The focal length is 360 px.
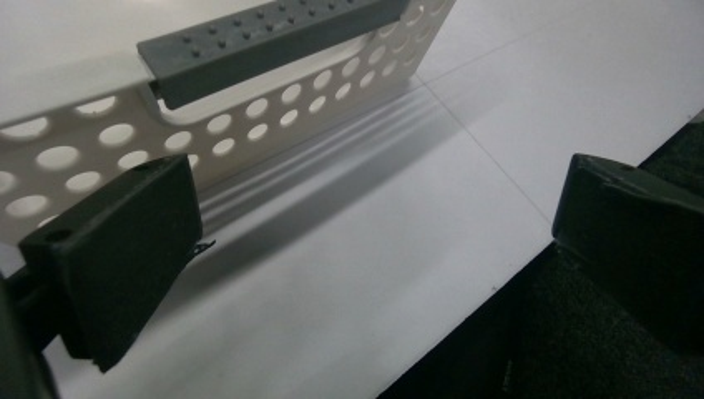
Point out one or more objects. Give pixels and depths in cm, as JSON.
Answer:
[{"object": "grey handle", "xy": [264, 39], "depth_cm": 8.6}]

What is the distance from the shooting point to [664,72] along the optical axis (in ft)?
0.841

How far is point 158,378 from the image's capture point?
0.124 m

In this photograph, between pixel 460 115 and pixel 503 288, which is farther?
pixel 460 115

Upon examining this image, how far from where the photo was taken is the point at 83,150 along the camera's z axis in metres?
0.097

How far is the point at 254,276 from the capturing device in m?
0.144

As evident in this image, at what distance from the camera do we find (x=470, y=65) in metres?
0.221

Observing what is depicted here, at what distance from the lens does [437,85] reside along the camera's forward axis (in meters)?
0.208

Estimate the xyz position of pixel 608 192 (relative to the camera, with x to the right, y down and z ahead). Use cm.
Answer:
(5.2, -0.2, 7.2)

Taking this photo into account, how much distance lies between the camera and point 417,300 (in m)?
0.152

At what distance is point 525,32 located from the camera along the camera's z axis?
0.805 ft

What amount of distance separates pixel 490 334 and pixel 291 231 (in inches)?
3.73

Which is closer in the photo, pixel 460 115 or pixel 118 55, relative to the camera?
pixel 118 55

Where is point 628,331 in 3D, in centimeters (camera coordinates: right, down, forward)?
(12.4, 5.9, 16.1)

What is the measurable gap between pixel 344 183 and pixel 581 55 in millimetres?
201

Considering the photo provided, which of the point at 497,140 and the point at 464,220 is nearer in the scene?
the point at 464,220

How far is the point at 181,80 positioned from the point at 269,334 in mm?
95

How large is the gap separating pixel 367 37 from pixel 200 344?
0.432 feet
